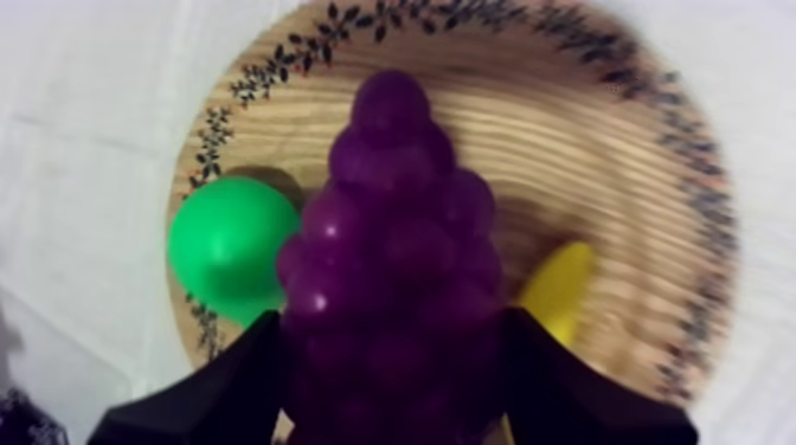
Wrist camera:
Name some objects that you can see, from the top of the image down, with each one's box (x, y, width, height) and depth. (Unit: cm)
1. round wooden plate: [168, 0, 568, 406], 19.4 cm
2. green plastic toy fruit: [168, 178, 132, 149], 18.3 cm
3. yellow toy banana: [503, 241, 90, 204], 18.6 cm

